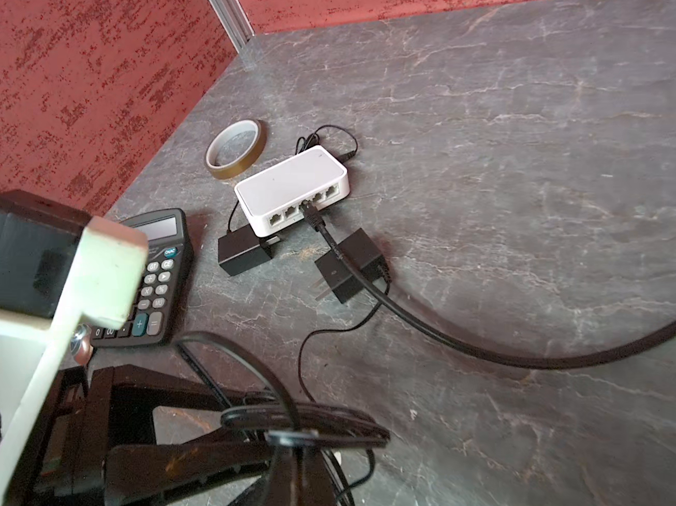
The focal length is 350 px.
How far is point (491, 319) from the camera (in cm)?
23.8
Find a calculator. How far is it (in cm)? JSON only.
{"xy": [148, 325], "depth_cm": 36.5}
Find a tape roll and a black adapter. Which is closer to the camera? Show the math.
Tape roll: at (231, 170), depth: about 45.5 cm
Black adapter: at (358, 245), depth: about 28.7 cm
Comparison: 28.7 < 45.5
Answer: black adapter
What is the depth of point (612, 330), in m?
0.207
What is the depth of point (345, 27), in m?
0.532
